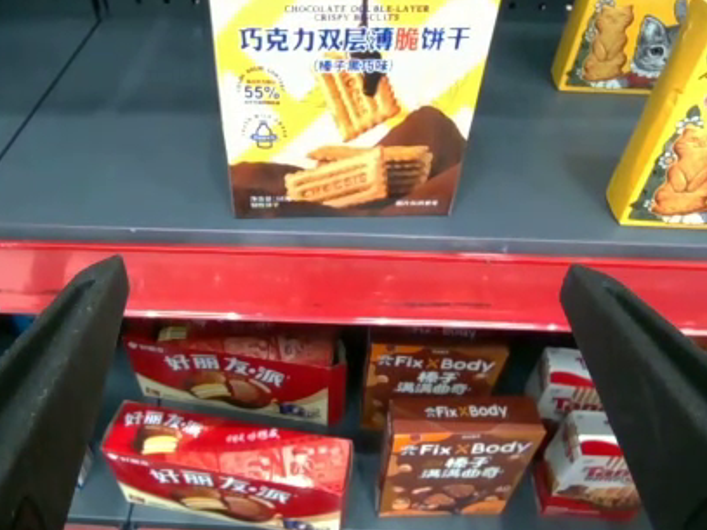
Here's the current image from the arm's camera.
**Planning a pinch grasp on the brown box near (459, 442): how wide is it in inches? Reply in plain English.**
Looks like 5.5in.

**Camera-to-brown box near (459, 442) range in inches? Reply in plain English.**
Its depth is about 20.1in.

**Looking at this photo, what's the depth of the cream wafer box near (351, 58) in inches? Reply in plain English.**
It's 9.6in away.

